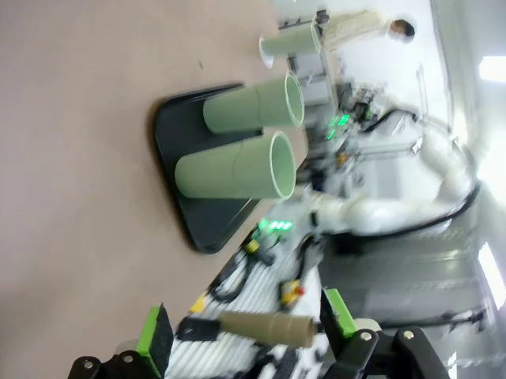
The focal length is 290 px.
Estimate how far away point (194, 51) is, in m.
0.458
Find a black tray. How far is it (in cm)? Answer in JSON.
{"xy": [211, 220], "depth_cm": 47.5}
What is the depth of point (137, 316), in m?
0.313
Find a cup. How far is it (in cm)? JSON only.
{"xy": [254, 167], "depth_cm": 32.4}
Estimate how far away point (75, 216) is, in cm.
25.1
